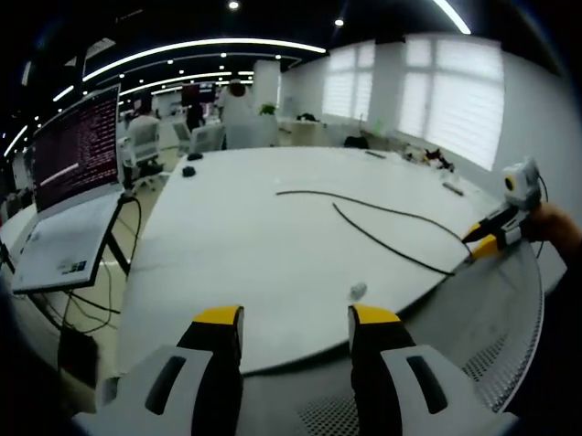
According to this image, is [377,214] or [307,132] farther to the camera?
[307,132]

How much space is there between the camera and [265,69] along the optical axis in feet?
13.258

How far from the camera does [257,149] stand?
115.3 centimetres

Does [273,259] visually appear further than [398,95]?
No

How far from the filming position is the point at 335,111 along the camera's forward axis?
3.461 meters

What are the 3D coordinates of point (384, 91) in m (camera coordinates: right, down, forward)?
(1.473, -2.012, 2.332)

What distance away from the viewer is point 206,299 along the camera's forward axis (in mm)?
285

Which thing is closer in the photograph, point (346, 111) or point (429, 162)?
point (429, 162)

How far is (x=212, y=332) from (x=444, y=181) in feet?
4.929

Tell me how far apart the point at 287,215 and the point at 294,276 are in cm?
21.2

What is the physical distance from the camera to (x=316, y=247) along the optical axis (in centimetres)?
42.1

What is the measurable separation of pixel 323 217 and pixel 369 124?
3.030 metres

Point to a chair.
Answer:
(475, 328)

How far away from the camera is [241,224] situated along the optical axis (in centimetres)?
47.6

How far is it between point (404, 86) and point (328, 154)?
223.9cm

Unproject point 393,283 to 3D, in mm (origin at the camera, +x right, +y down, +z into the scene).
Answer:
(205, 131, 332)

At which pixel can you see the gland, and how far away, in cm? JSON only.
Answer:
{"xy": [357, 292], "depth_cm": 30.9}

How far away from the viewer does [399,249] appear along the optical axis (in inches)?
16.53

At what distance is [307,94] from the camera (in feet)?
13.675
